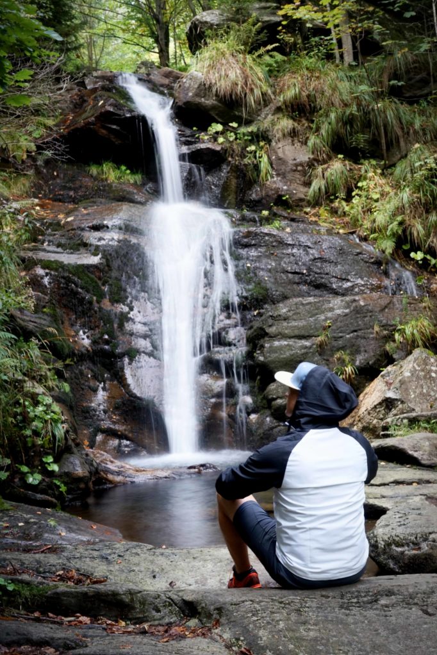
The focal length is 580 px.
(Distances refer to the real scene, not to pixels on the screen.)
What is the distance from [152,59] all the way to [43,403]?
2004 cm

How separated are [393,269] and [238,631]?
341 inches

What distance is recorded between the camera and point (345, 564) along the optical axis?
2.54m

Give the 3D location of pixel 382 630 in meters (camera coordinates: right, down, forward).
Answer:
(0.63, 1.16, 2.23)

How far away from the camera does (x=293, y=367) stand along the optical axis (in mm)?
8078

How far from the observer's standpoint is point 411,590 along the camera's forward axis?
2.54 meters

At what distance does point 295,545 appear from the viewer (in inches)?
99.5

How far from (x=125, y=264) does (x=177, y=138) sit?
4.76 m

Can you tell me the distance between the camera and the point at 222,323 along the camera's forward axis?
9320 mm

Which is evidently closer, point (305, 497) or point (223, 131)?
point (305, 497)

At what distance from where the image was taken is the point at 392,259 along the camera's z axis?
10326mm

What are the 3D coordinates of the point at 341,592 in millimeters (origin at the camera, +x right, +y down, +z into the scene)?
(530, 1138, 2502)

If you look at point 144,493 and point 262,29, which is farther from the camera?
point 262,29

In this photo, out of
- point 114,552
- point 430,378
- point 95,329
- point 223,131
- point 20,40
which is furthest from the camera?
point 223,131

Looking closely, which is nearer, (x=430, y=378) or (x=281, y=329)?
(x=430, y=378)

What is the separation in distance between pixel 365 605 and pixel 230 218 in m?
9.46

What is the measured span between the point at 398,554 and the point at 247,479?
125 cm

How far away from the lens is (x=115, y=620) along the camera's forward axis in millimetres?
2653

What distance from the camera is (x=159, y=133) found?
12.7m

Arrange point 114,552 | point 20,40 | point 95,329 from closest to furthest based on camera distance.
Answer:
1. point 20,40
2. point 114,552
3. point 95,329

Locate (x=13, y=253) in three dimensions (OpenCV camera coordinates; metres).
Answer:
(-2.40, -0.87, 6.83)

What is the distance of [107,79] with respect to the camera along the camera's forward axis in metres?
13.7

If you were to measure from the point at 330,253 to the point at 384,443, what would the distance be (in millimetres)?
4889
